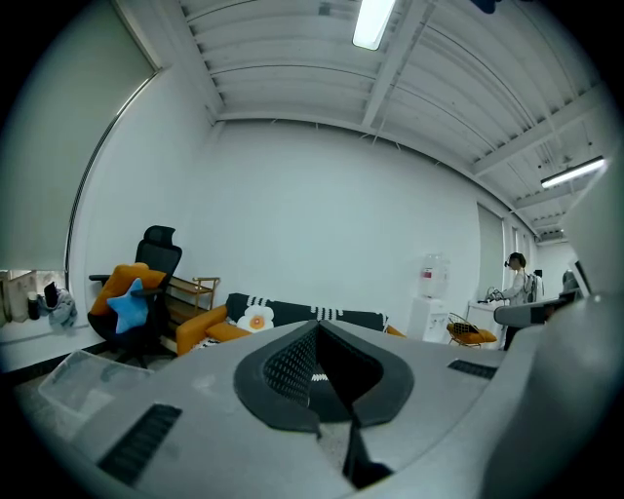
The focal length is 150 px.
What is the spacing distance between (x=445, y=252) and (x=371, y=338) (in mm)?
2119

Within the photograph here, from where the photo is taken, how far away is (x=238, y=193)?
1394 mm

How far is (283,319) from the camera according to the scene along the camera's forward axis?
120.5 centimetres

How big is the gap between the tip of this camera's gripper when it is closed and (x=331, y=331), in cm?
2.2

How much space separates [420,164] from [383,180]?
760 mm

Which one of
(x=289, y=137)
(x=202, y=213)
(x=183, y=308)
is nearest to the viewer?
(x=183, y=308)

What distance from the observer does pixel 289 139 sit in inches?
59.22

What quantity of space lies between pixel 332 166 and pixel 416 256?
1370 millimetres

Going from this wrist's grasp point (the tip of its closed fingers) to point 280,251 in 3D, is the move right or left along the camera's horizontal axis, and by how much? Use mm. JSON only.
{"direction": "left", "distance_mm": 337}

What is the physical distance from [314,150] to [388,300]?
1830 mm

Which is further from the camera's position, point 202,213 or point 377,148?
point 377,148

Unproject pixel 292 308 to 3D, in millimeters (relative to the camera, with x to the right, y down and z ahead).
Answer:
(-209, 535, 1260)

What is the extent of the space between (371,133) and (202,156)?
6.771 ft

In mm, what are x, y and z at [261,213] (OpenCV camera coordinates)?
(-528, -344, 1390)

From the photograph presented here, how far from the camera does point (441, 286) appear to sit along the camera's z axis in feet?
3.957

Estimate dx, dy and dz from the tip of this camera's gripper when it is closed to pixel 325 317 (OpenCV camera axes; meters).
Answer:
(0.080, 0.562, 1.145)

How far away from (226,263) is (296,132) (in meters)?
1.711

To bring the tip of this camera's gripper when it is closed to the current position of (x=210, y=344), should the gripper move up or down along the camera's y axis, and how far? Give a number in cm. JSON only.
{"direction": "down", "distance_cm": 60.0}

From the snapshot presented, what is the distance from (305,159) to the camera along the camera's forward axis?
1488 mm

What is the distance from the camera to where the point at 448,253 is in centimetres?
149.7

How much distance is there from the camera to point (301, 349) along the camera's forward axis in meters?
0.082

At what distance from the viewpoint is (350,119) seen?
4.522ft

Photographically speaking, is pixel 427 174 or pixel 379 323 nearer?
pixel 379 323

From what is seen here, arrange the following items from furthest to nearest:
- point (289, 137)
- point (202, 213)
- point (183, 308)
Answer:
point (289, 137) → point (202, 213) → point (183, 308)

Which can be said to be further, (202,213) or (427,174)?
(427,174)

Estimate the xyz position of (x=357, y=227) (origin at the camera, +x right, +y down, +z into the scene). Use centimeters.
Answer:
(42.0, -21.3, 144.2)

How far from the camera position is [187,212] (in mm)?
1328
